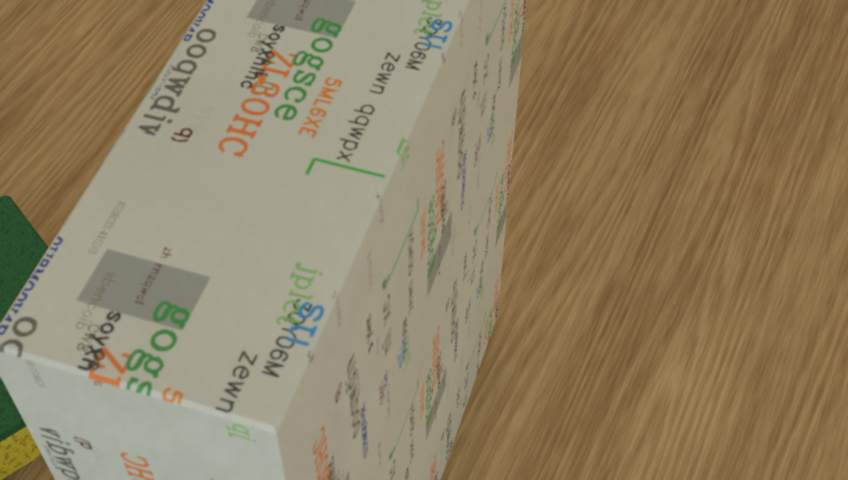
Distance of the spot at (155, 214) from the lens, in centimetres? Estimated at 21.3 cm.
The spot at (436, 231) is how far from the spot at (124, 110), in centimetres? About 26.3 cm, straight-line.
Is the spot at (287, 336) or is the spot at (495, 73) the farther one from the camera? The more distant is the spot at (495, 73).
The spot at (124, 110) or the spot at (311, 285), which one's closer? Pretty sure it's the spot at (311, 285).
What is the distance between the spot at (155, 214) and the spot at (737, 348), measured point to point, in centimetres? Estimated: 27.5 cm.
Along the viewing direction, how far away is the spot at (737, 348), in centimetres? That's 43.4 cm.
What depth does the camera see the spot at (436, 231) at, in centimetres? I'd say 27.8 cm.
